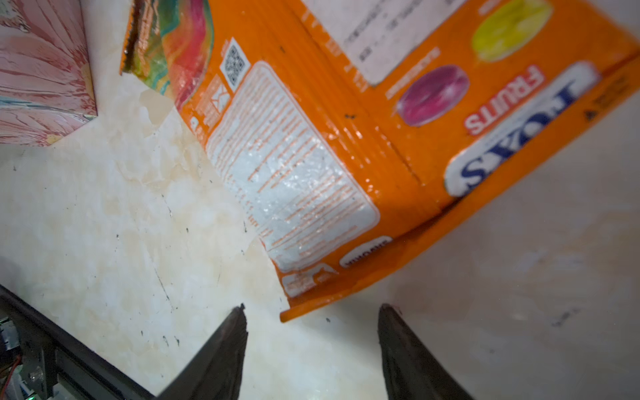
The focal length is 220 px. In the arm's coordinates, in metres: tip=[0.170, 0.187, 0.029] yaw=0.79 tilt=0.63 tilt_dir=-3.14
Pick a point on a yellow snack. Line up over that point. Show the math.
Yellow snack: at (501, 36)
Spot straight below the gripper: (326, 295)
Error right in the image ≈ 0.061 m
Error up in the image ≈ 0.088 m
Image right, in the arm's axes = (cos(yaw), sin(yaw)) = (cos(0.79), sin(0.79)) = (0.704, 0.710)
Image up, in the arm's axes = (-sin(yaw), cos(yaw)) = (-0.710, 0.704)
Move = error right · image right + error up · image up = 0.061 · (0.704, 0.710) + 0.088 · (-0.710, 0.704) = (-0.020, 0.105) m
Goal = tip + move = (0.170, 0.187) + (-0.020, 0.105) = (0.150, 0.292) m
Length of the move = √((-0.020)² + 0.105²) = 0.107 m
Lined up before the move (within 0.02 m)? 0.107 ≥ 0.02, so no
